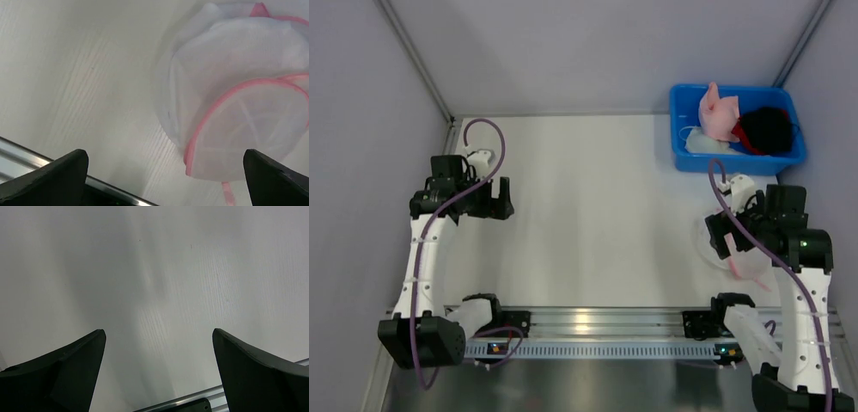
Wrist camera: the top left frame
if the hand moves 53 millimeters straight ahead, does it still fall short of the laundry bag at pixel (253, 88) yes
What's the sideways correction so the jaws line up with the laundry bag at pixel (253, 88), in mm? 95 millimeters right
